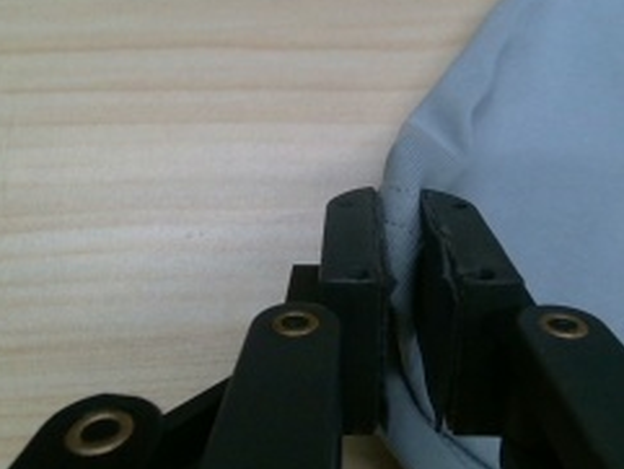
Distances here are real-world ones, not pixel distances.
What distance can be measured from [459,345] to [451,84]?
0.086 m

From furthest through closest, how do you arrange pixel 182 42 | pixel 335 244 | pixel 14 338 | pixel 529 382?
pixel 182 42, pixel 14 338, pixel 335 244, pixel 529 382

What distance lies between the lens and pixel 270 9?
0.163m

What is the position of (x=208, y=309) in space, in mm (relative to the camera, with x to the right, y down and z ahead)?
(-23, 16, 127)

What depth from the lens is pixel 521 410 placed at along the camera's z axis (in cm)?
7.2

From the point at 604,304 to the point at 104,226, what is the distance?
112mm

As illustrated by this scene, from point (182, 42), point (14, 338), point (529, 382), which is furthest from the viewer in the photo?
point (182, 42)

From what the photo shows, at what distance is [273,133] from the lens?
0.477 feet

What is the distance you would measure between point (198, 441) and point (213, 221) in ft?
0.239

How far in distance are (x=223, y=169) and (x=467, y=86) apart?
6.6 cm

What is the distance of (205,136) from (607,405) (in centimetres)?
11.4

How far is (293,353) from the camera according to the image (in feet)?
0.226

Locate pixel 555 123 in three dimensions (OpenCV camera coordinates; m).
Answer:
(0.062, -0.028, 0.137)

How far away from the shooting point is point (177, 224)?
135mm

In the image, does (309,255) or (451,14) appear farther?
(451,14)

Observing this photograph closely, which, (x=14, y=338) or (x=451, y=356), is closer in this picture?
(x=451, y=356)

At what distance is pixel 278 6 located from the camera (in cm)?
16.3

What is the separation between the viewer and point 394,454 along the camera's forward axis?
0.307 ft

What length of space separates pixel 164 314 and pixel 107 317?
12 millimetres

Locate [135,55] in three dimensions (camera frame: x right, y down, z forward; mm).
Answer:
(-48, -49, 156)

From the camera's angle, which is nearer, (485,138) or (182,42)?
(485,138)

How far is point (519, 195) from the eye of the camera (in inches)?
4.93

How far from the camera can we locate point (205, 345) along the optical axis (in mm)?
124
